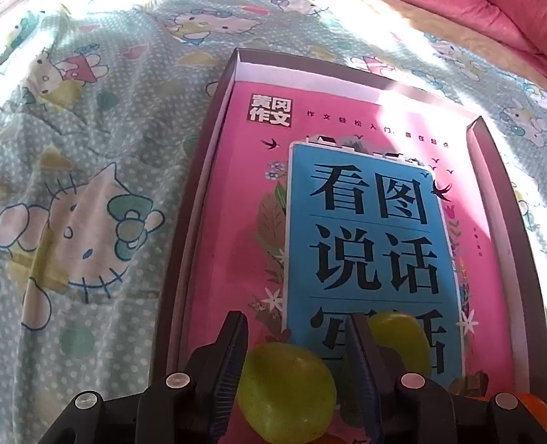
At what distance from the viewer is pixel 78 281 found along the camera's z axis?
143 millimetres

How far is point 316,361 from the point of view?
0.12m

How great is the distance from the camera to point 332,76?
0.757 feet

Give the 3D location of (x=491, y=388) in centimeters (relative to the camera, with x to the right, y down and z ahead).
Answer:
(13.7, 10.5, 14.5)

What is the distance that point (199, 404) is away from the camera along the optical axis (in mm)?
70

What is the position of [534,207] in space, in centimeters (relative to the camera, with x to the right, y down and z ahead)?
(26.5, -2.0, 24.3)

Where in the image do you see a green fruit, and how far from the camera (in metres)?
(286,394), 0.100 metres

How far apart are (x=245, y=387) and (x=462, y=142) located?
0.867ft

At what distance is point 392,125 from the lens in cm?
23.7

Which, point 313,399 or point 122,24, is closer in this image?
point 313,399

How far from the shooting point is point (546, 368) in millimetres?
128

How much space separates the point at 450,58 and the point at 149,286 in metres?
0.48

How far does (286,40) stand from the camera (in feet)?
0.97

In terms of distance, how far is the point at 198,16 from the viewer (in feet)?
1.00

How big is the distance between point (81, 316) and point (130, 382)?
0.04 metres

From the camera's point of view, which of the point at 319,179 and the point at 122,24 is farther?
the point at 122,24

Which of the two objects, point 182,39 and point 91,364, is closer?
point 91,364

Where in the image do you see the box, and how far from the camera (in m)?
[183,257], 0.150 m

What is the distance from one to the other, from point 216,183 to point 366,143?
11.5 centimetres
